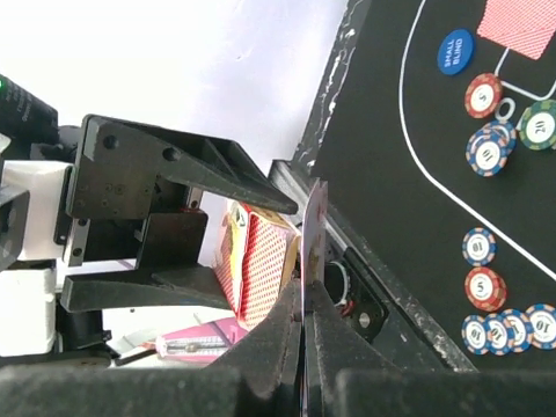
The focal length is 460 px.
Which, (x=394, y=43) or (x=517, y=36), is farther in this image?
(x=394, y=43)

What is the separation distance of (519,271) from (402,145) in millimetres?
223

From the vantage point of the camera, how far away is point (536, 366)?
39.1cm

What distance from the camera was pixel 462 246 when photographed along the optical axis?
47.3 centimetres

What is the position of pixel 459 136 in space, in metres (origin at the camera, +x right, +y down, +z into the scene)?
(0.200, -0.080, 0.491)

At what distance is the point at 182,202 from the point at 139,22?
0.46 metres

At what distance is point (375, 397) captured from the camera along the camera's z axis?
0.104 ft

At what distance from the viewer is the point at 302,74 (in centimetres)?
78.8

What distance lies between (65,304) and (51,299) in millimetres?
219

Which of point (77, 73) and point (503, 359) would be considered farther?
point (77, 73)

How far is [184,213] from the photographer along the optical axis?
311mm

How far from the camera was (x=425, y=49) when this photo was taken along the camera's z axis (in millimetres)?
546

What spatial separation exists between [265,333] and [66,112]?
2.341 feet

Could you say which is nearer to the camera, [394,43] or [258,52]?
[394,43]

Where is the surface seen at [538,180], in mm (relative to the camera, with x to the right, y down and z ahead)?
(241, -26, 404)

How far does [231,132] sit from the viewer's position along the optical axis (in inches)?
32.24

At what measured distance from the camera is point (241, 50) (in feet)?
2.44

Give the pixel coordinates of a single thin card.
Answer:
[311, 250]
